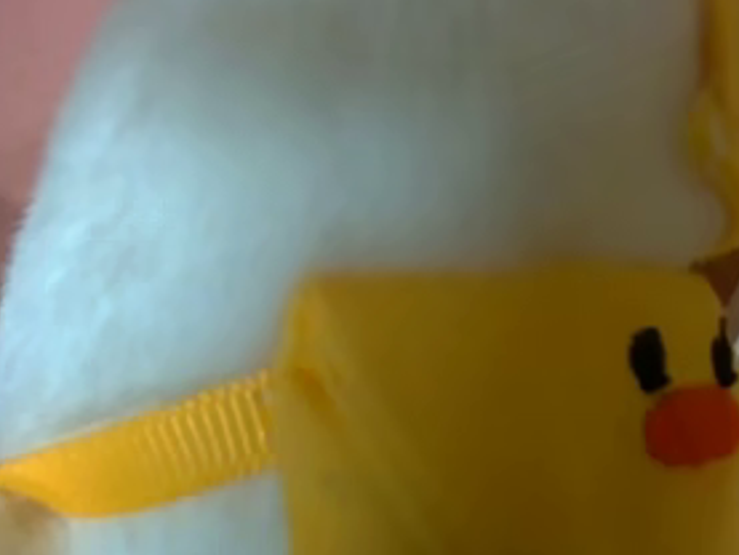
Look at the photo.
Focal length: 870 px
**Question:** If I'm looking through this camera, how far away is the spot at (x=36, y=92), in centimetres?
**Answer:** 23.6 centimetres

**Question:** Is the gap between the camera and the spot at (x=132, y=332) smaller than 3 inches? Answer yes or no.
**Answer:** yes

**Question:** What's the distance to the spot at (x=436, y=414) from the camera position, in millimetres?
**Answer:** 60 millimetres

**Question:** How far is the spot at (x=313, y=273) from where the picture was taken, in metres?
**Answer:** 0.065 metres

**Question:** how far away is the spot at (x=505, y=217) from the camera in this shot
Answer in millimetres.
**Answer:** 67 millimetres

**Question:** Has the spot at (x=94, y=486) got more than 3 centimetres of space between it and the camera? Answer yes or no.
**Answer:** yes

